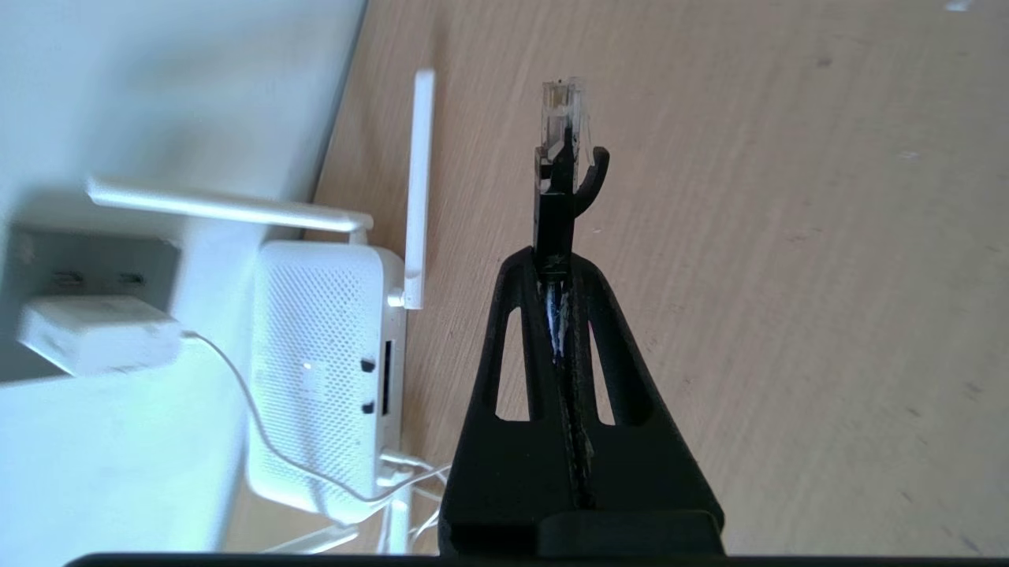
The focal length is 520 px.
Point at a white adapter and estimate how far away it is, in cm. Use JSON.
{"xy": [94, 342], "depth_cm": 28.2}
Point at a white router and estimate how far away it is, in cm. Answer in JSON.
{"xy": [327, 371], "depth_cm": 37.5}
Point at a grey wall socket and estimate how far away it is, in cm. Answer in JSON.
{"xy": [87, 256], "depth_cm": 29.0}
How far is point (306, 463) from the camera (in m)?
0.39
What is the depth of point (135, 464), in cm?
36.3
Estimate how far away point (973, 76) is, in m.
0.26
